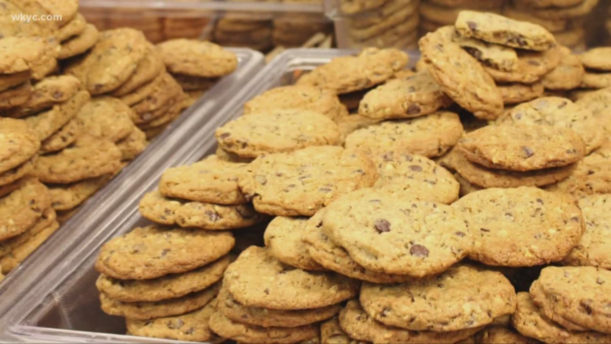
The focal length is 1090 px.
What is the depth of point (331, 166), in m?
0.75
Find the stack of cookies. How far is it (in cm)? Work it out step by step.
Position in the image: (277, 300)
Opposite edges: (217, 304), (357, 292)
Size in pixels = √((357 − 217)² + (304 − 292)²) = 141 px
Actual size ≈ 8.9 cm
Distance = focal length × actual size / size in pixels = 1090 × 8.9 / 141 = 68.8 cm
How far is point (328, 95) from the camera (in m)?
0.93
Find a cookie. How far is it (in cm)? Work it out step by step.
Position in the image: (442, 300)
Opposite edges: (362, 306), (515, 295)
Size in pixels = √((515 − 362)² + (306 − 295)²) = 153 px
Actual size ≈ 9.2 cm
Distance = focal length × actual size / size in pixels = 1090 × 9.2 / 153 = 65.5 cm
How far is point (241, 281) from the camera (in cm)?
69.4
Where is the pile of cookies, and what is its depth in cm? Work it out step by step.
Position in the image: (164, 280)
Opposite edges: (99, 289), (232, 260)
Size in pixels = √((232 − 99)² + (289 − 260)²) = 136 px
Actual size ≈ 9.3 cm
Distance = focal length × actual size / size in pixels = 1090 × 9.3 / 136 = 74.5 cm
